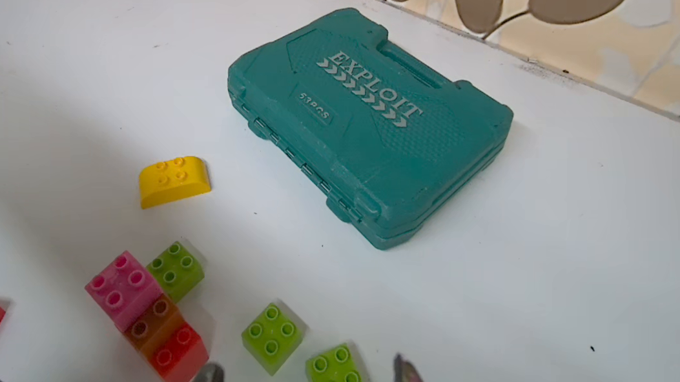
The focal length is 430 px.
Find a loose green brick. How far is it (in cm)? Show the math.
Location: (272, 335)
Edge pixels: (255, 320), (289, 355)
Size in pixels = √((289 - 255)² + (355 - 320)²) = 49 px
True size ≈ 3.4 cm
Distance = focal length × true size / size in pixels = 430 × 3.4 / 49 = 29.8 cm
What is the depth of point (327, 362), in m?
0.30
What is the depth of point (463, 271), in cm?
37.1
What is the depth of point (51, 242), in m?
0.38
